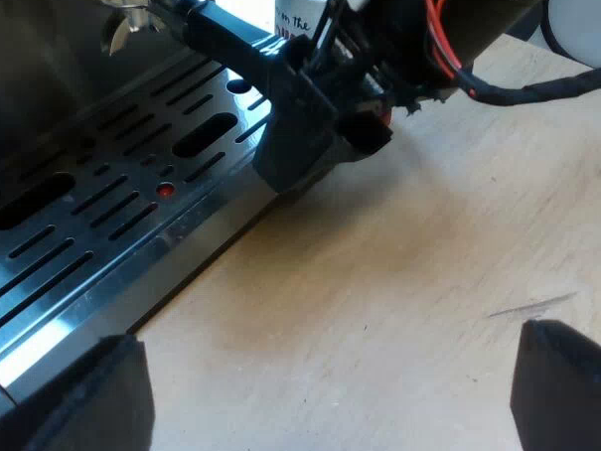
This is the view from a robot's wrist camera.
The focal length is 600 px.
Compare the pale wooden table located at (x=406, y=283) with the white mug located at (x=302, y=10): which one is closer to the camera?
The pale wooden table.
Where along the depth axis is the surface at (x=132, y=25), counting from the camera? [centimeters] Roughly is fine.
36 centimeters.
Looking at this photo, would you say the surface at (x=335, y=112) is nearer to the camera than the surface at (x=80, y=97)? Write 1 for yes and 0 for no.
1
